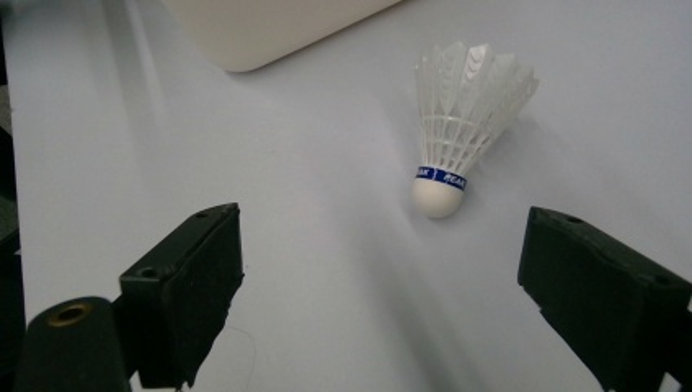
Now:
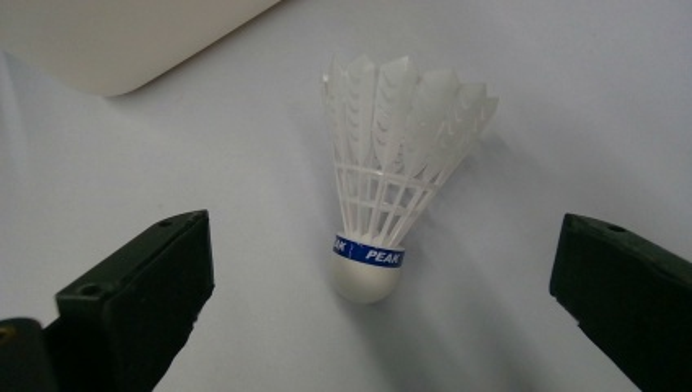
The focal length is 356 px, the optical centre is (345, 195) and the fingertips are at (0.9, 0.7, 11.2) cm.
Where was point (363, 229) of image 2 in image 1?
[442, 161]
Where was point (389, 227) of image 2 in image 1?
[460, 160]
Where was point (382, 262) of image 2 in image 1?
[454, 183]
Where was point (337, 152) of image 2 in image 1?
[427, 108]
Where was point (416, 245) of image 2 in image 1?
[471, 187]
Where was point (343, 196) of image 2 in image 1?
[428, 139]
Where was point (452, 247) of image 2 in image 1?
[497, 190]
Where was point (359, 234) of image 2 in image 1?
[439, 164]
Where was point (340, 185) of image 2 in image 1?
[426, 132]
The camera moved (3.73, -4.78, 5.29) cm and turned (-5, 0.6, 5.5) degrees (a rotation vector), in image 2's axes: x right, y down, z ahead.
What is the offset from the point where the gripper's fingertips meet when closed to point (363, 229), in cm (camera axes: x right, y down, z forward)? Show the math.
Match in image 1: (442, 161)
Lens distortion: small
Corrected for the turn = (442, 161) rotated by (5, -0.6, -5.5) degrees = (434, 120)
Parallax in y = 120 − 229 = -109 px
Pixels from centre = 120 − 195 = -75 px
Depth = (focal length × move down − pixels from centre × move ahead) / parallax = (356 × (-4.78) − (-75) × 5.29) / (-109) = (-1701.68 − (-396.75)) / (-109) = -1304.93 / (-109) = 12.0 cm
Right of the camera = (x − centre x) × depth / focal length = (363 − 345) × 12.0 / 356 = 0.6 cm
Down from the camera = (y − centre y) × depth / focal length = (229 − 195) × 12.0 / 356 = 1.1 cm
Offset = (right, down, depth) − fingertips = (0.6, 1.1, 12.0) − (0.9, 0.7, 11.2) = (-0.3, 0.4, 0.8) cm
Is that point where the fingertips would close? yes
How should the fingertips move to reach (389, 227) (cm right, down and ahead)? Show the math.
Match in image 1: (460, 160)
Lens distortion: small
Corrected for the turn = (460, 160) rotated by (5, -0.6, -5.5) degrees = (452, 118)
Parallax in y = 118 − 227 = -109 px
Pixels from centre = 118 − 195 = -77 px
Depth = (focal length × move down − pixels from centre × move ahead) / parallax = (356 × (-4.78) − (-77) × 5.29) / (-109) = (-1701.68 − (-407.33)) / (-109) = -1294.35 / (-109) = 11.9 cm
Right of the camera = (x − centre x) × depth / focal length = (389 − 345) × 11.9 / 356 = 1.5 cm
Down from the camera = (y − centre y) × depth / focal length = (227 − 195) × 11.9 / 356 = 1.1 cm
Offset = (right, down, depth) − fingertips = (1.5, 1.1, 11.9) − (0.9, 0.7, 11.2) = (0.6, 0.4, 0.7) cm
Is that point where the fingertips would close? yes
